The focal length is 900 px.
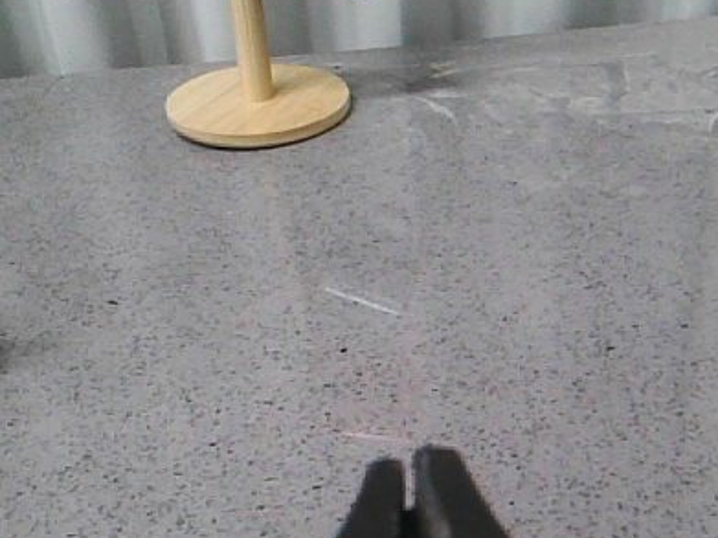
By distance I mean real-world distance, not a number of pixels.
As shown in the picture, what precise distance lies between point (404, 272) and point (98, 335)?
14.6 cm

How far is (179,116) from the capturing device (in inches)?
24.02

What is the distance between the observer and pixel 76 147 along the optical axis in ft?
2.008

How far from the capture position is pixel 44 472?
34.4 cm

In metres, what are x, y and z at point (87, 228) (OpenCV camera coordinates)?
(-0.150, -0.022, 0.512)

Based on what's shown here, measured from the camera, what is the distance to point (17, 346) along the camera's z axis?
0.418m

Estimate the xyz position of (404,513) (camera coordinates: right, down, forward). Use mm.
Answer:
(5, 26, 97)

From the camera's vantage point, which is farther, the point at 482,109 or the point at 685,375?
the point at 482,109

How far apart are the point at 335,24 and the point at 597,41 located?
8.43 inches

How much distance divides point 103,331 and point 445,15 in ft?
1.494

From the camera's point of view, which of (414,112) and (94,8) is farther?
(94,8)

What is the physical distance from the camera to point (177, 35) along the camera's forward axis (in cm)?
75.8

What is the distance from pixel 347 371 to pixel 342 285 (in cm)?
6.8

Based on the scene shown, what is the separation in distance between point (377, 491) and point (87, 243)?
1.390 ft

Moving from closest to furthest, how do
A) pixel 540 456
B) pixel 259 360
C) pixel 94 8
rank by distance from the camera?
1. pixel 540 456
2. pixel 259 360
3. pixel 94 8

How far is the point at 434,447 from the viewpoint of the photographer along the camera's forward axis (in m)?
0.322

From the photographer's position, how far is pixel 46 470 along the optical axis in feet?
1.132

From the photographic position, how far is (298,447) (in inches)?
13.48

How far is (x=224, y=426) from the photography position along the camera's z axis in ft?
1.171

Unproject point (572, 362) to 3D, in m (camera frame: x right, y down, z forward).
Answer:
(0.088, 0.039, 0.369)

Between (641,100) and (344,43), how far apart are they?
269mm

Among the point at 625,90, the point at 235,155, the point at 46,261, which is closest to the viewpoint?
the point at 46,261

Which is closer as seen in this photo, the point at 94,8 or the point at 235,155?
the point at 235,155
